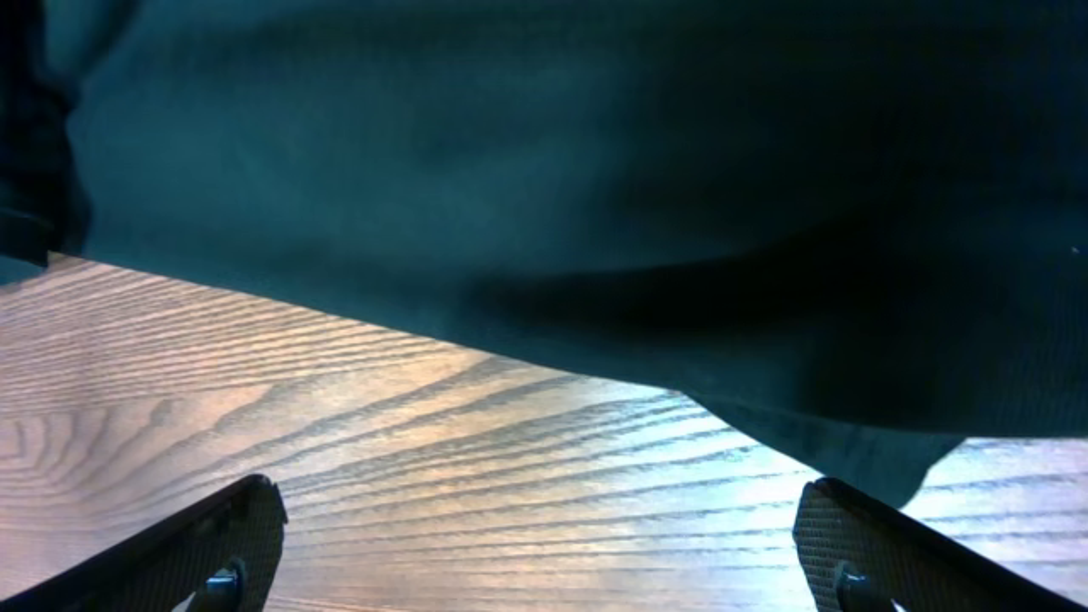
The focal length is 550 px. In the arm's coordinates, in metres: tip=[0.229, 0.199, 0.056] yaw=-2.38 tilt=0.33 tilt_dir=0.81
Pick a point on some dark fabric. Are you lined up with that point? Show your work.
Dark fabric: pixel (723, 201)
Where the gripper would land: (606, 356)
Gap right in the picture ≈ 0.022 m
Gap up in the picture ≈ 0.039 m
Picture right, in the arm's axes = (cos(yaw), sin(yaw)) = (cos(-2.38), sin(-2.38)) = (-0.724, -0.690)
Picture up, in the arm's axes = (-sin(yaw), cos(yaw)) = (0.690, -0.724)
Move = gap right × picture right + gap up × picture up = 0.022 × (-0.724, -0.690) + 0.039 × (0.690, -0.724) = (0.011, -0.043) m
Goal = tip + move = (0.229, 0.199) + (0.011, -0.043) = (0.240, 0.156) m
Distance to move = √(0.011² + (-0.043)²) = 0.044 m
Lined up (within 0.02 m)? 0.044 ≥ 0.02, so no
